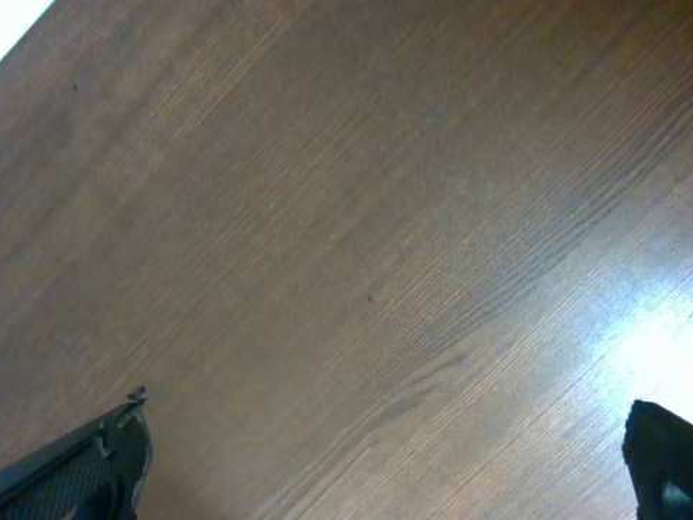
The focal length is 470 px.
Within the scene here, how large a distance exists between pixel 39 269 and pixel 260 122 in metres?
0.215

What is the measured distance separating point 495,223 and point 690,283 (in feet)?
0.513

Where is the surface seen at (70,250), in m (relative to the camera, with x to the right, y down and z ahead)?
(-0.221, -0.008, 0.388)

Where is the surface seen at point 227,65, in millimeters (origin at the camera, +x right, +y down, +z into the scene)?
(-92, -151, 368)

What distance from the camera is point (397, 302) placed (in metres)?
0.364

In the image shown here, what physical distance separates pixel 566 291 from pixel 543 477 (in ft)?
0.488

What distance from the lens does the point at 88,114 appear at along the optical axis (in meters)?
0.381

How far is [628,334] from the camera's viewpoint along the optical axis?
347 mm

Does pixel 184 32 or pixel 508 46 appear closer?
pixel 508 46

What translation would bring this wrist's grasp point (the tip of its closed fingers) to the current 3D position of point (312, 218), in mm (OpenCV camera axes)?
(-31, -67, 273)

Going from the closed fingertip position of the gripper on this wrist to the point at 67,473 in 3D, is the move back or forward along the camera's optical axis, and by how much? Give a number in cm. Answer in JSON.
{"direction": "back", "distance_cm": 2.1}

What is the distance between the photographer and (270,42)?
36.4 cm

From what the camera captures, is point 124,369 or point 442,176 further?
point 124,369

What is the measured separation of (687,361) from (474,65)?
0.281m

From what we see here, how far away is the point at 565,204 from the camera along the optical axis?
34.7 cm

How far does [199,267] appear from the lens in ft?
1.240

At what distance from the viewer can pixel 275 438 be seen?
0.379 metres

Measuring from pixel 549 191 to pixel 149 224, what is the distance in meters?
0.313

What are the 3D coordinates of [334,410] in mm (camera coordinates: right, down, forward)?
(-9, 120, 373)

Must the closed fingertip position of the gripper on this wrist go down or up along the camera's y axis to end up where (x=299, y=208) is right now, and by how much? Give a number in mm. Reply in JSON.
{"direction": "up", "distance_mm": 74}

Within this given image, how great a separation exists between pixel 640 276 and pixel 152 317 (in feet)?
1.257

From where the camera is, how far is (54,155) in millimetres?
385

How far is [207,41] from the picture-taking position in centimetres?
36.9

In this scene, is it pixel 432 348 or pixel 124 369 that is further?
pixel 124 369

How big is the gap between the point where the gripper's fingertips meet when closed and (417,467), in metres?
0.307
